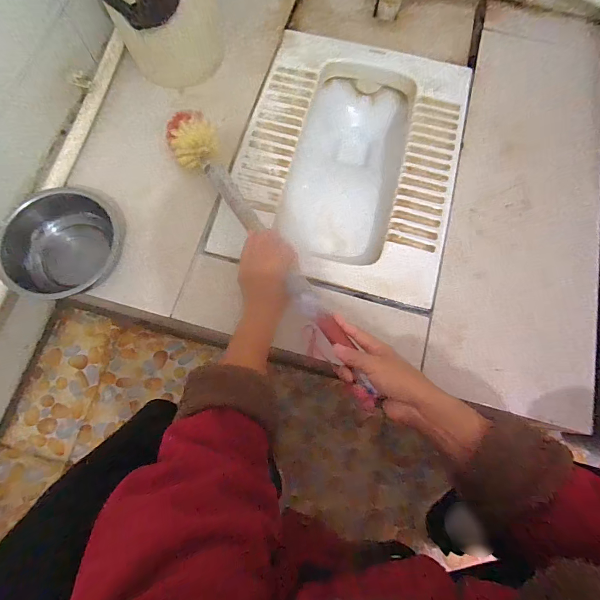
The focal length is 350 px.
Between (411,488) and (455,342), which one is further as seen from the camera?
(411,488)

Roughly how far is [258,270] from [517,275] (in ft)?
1.46

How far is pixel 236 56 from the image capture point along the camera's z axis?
0.72m

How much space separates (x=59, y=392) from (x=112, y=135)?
1.750ft

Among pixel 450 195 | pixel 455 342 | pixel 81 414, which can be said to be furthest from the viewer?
pixel 81 414

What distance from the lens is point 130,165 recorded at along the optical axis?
0.66 m

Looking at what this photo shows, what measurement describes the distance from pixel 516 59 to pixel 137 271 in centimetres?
90.8

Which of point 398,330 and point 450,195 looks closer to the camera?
point 398,330

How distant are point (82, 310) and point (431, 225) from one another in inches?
29.22

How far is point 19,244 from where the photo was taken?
558mm

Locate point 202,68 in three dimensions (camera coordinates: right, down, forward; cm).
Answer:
(-19.7, -46.7, 70.3)

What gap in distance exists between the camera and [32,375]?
723 millimetres

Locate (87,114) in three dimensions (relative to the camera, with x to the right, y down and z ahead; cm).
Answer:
(-39.6, -34.6, 65.0)

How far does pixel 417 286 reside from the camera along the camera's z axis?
1.967 feet

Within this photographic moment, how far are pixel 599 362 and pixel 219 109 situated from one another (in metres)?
0.82

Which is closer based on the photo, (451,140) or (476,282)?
(476,282)

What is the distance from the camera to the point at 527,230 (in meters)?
0.62

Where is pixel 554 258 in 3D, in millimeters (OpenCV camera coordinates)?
(442, -73, 605)

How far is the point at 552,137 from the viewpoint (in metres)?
0.64

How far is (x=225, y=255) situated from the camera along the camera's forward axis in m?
0.61

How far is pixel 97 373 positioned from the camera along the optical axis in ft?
2.44

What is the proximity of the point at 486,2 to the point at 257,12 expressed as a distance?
518 mm

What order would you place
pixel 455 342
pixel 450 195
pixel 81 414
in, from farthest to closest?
pixel 81 414 → pixel 450 195 → pixel 455 342
